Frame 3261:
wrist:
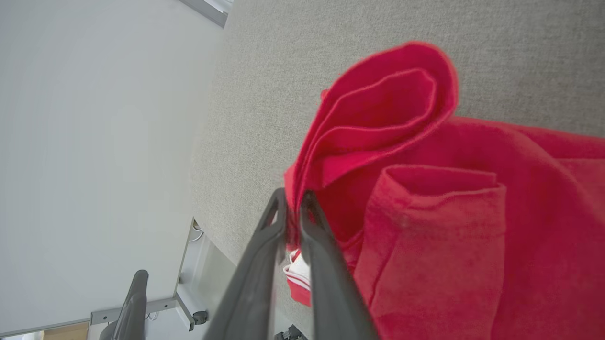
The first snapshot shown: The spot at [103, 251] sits 68.9 centimeters from the camera.
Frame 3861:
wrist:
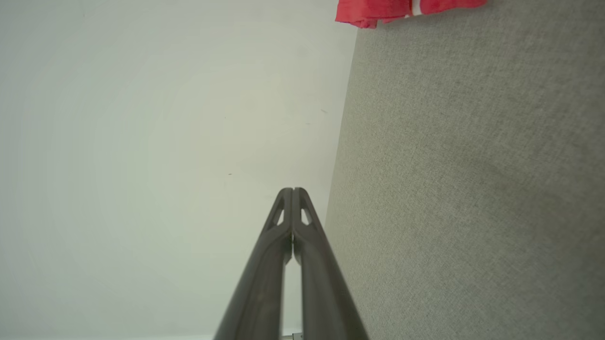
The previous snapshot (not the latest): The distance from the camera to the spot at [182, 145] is 75.1 centimeters.
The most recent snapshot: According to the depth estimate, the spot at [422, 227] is 18.4 centimeters from the camera.
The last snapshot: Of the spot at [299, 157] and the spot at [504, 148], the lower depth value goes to the spot at [504, 148].
